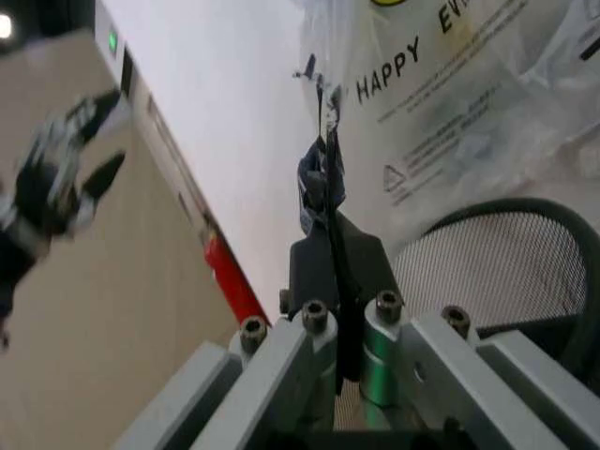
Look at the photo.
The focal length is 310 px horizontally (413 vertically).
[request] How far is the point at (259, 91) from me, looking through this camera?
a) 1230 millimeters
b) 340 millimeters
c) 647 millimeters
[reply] c) 647 millimeters
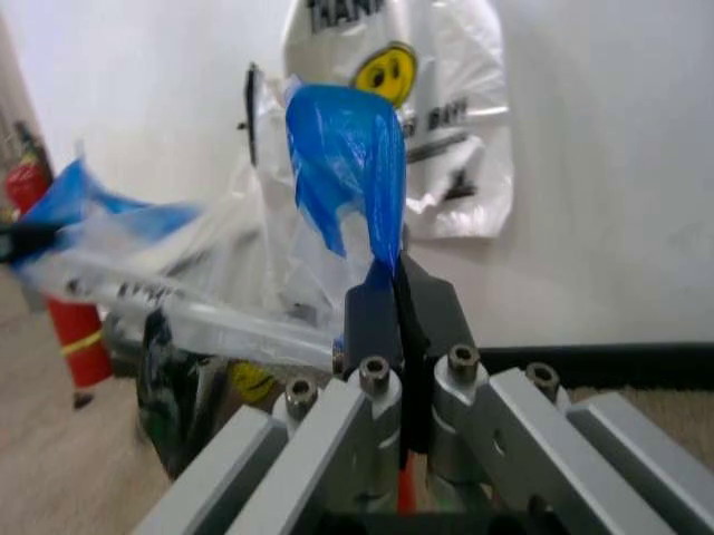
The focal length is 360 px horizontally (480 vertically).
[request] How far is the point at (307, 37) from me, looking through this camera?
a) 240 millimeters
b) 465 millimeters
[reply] b) 465 millimeters
